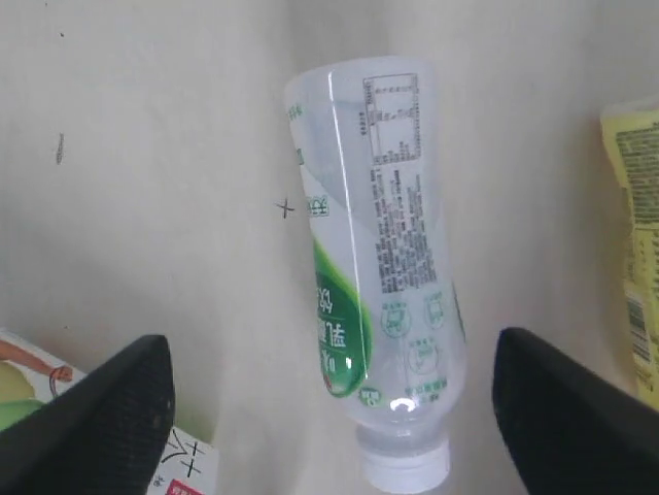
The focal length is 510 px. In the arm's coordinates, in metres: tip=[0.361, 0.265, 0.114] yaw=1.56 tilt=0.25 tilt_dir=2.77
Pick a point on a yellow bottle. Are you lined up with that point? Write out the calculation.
Yellow bottle: at (640, 288)
Spot straight below the gripper: (301, 259)
Error right in the image ≈ 0.161 m
Error up in the image ≈ -0.006 m
Image right, in the arm's axes = (cos(yaw), sin(yaw)) = (cos(1.56), sin(1.56)) = (0.011, 1.000)
Image up, in the arm's axes = (-sin(yaw), cos(yaw)) = (-1.000, 0.011)
Move = error right × image right + error up × image up = 0.161 × (0.011, 1.000) + (-0.006) × (-1.000, 0.011) = (0.008, 0.161) m
New position = tip + move = (0.361, 0.265) + (0.008, 0.161) = (0.369, 0.426) m
Length of the move = √(0.008² + 0.161²) = 0.161 m
Lined up (within 0.02 m)? 0.161 ≥ 0.02, so no
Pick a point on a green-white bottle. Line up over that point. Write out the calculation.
Green-white bottle: at (377, 259)
Spot straight below the gripper: (301, 259)
Error right in the image ≈ 0.024 m
Error up in the image ≈ 0.014 m
Image right, in the arm's axes = (cos(yaw), sin(yaw)) = (cos(1.56), sin(1.56)) = (0.011, 1.000)
Image up, in the arm's axes = (-sin(yaw), cos(yaw)) = (-1.000, 0.011)
Move = error right × image right + error up × image up = 0.024 × (0.011, 1.000) + 0.014 × (-1.000, 0.011) = (-0.014, 0.024) m
New position = tip + move = (0.361, 0.265) + (-0.014, 0.024) = (0.347, 0.289) m
Length of the move = √((-0.014)² + 0.024²) = 0.028 m
Lined up already (within 0.02 m)? 0.028 ≥ 0.02, so no
